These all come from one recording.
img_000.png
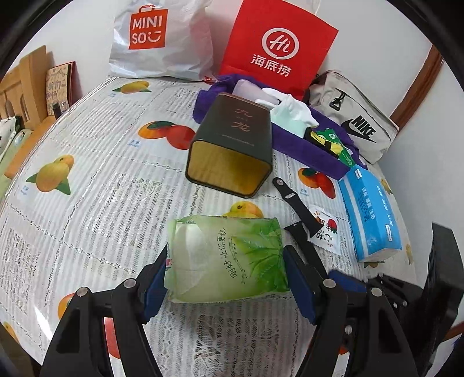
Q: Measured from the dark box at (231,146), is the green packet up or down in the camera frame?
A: down
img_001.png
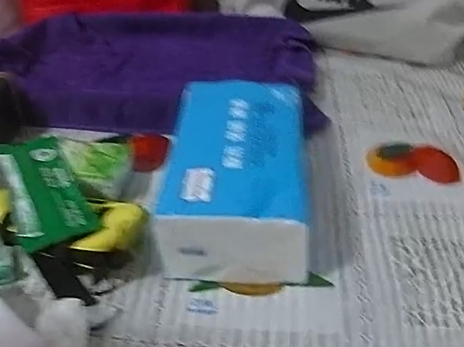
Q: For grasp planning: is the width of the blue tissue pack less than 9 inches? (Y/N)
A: Y
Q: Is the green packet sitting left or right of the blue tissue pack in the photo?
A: left
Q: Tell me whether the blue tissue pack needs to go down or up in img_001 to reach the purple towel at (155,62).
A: up
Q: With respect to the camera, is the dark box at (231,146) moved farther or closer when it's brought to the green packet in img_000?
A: closer
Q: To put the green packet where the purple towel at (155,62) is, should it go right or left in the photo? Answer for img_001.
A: right
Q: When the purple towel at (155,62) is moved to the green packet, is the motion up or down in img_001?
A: down
